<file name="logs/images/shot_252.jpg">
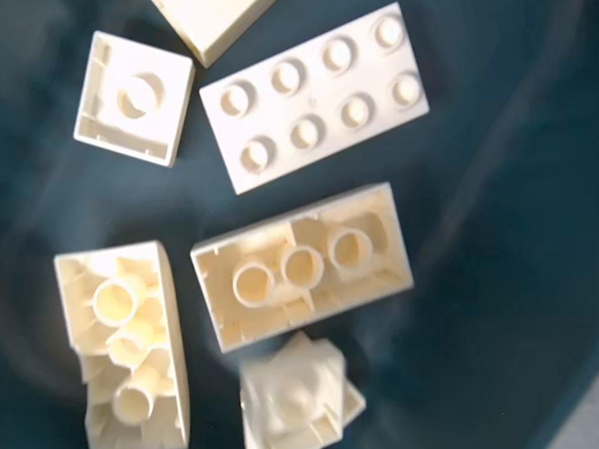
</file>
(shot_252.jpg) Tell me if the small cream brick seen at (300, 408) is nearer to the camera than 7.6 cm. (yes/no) No.
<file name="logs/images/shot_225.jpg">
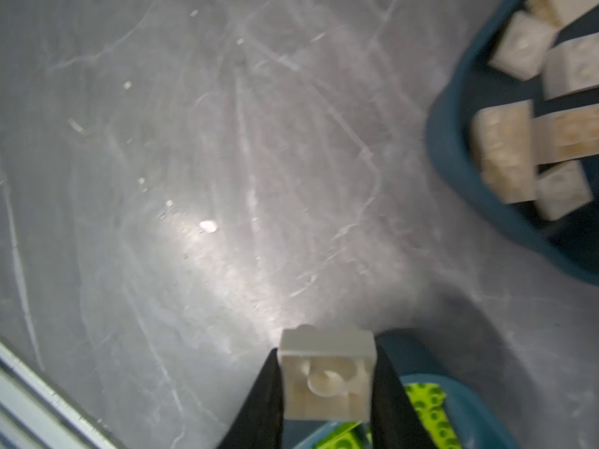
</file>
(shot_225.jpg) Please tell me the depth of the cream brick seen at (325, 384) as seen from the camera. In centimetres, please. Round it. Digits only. 8
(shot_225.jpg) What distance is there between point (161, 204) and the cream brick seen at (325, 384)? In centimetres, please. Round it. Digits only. 19
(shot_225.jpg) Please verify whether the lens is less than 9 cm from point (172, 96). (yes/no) No.
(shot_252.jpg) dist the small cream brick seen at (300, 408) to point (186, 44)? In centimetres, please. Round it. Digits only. 12
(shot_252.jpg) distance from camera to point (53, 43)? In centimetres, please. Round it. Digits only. 11
